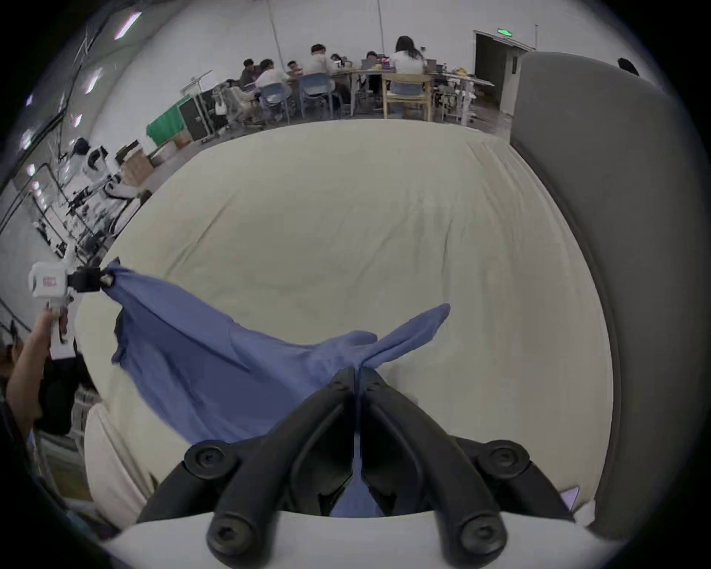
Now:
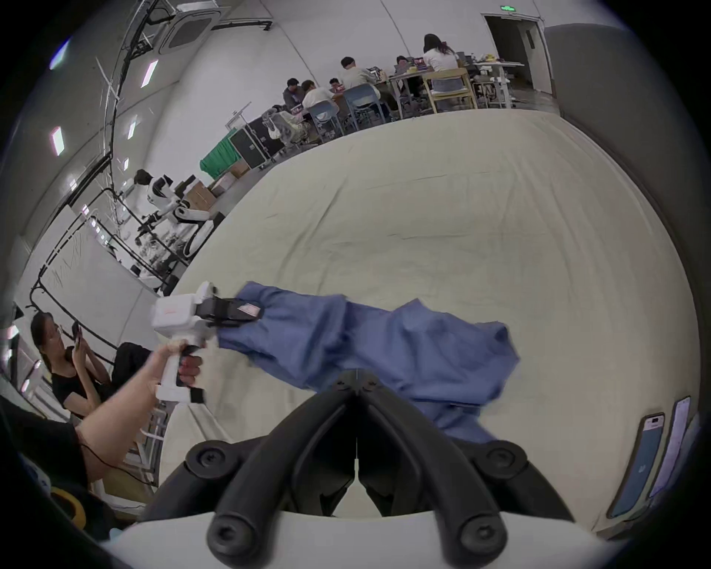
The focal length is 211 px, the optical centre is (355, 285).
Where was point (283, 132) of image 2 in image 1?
[230, 109]
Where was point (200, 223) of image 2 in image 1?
[128, 200]
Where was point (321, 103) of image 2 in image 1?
[273, 85]
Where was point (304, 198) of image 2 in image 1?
[201, 202]
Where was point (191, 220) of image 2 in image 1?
[119, 197]
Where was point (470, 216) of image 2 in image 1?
[327, 255]
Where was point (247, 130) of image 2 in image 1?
[197, 101]
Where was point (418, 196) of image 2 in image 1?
[289, 221]
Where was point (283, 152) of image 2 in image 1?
[229, 128]
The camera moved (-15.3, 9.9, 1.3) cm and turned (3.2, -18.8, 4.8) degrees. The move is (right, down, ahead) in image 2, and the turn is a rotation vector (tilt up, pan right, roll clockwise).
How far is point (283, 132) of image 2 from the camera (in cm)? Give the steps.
In image 1: (230, 109)
Lens distortion: too large to triangulate
Estimated depth ≈ 293.6 cm
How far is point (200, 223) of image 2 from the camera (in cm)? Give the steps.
In image 1: (128, 200)
Lens distortion: too large to triangulate
Estimated depth ≈ 218.5 cm
